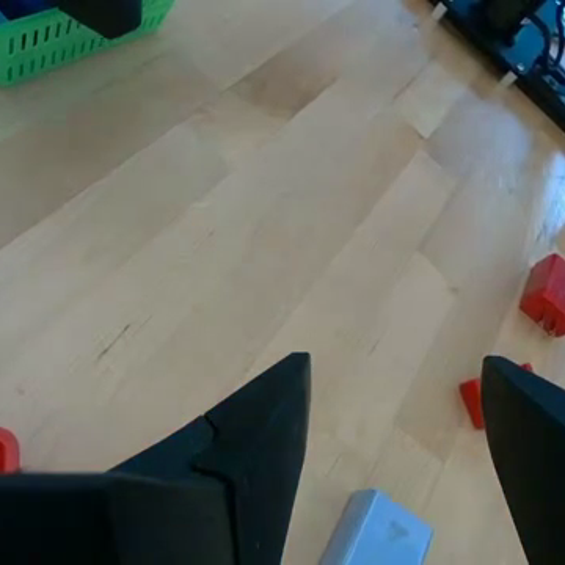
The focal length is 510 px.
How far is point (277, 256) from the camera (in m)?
0.339
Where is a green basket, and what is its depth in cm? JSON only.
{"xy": [16, 49], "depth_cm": 27.2}
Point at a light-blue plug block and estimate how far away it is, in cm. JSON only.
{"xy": [382, 535], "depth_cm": 26.8}
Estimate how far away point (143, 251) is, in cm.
29.7
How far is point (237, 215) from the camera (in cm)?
33.7
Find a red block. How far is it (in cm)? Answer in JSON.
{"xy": [553, 300], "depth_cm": 41.2}
